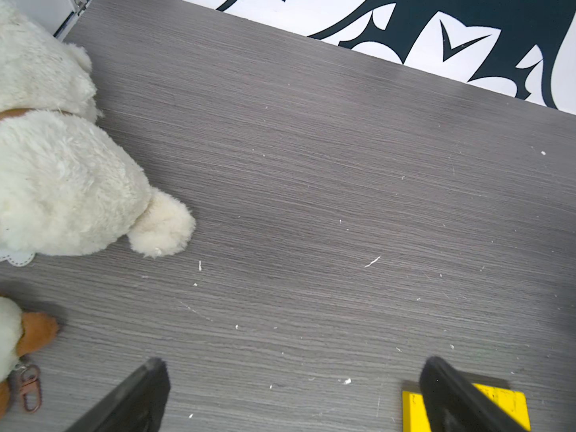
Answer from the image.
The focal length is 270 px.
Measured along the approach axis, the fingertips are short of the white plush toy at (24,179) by 11 centimeters.
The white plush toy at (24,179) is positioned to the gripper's left.
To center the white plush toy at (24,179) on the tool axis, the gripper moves 17 centimeters to the left and 3 centimeters up.
